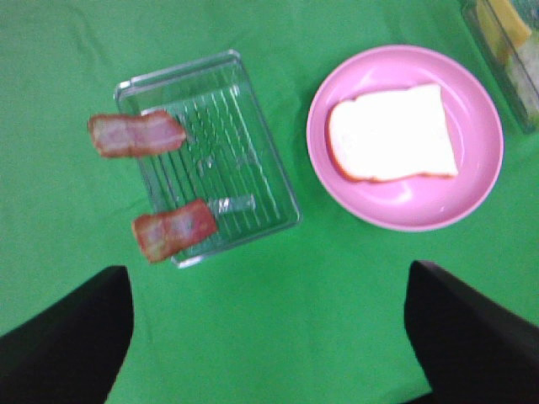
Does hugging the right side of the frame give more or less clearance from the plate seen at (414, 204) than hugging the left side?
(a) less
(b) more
a
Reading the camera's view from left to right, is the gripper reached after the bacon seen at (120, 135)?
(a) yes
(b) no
a
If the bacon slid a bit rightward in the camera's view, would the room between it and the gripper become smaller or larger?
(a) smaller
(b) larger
a
